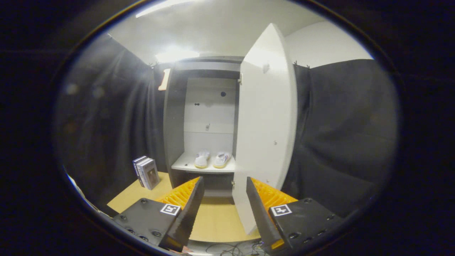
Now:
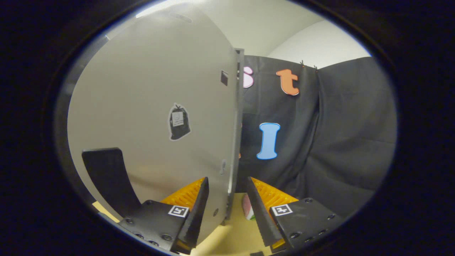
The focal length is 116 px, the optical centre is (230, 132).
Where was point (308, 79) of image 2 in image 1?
[300, 77]
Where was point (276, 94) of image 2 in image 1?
hidden
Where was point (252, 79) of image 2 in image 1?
hidden
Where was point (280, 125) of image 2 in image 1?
hidden
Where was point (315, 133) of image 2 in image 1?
[306, 125]
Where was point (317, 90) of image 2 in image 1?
[308, 88]
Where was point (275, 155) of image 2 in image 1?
hidden
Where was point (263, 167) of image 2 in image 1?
hidden
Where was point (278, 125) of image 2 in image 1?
hidden
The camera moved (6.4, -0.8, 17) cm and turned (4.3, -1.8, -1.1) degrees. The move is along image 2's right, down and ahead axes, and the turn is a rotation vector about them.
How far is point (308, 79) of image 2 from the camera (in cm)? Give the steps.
Same point in image 1: (300, 77)
Lens distortion: too large to triangulate
Depth ≈ 74.8 cm
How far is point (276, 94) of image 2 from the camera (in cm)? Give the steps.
Same point in image 1: hidden, so can't triangulate
Depth ≈ 79.1 cm
